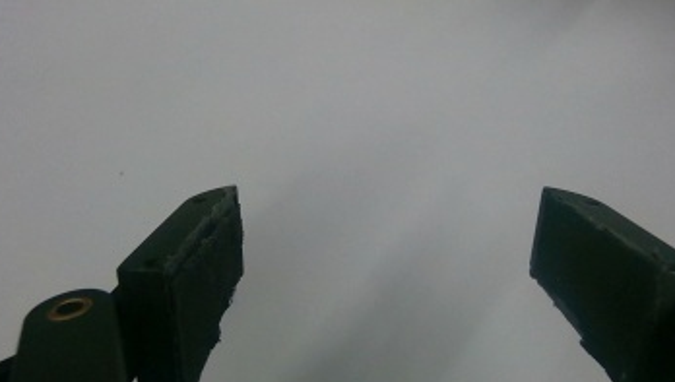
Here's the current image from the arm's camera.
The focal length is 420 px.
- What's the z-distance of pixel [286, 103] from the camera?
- 24.1 cm.
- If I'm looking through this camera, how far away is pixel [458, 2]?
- 28.5 cm.
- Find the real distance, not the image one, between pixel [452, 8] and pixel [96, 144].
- 23.6 cm.
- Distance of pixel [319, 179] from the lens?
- 21.4 cm.
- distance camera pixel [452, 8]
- 28.2 cm.
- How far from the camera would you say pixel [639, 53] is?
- 25.8 cm.
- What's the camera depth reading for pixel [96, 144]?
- 22.8 cm.
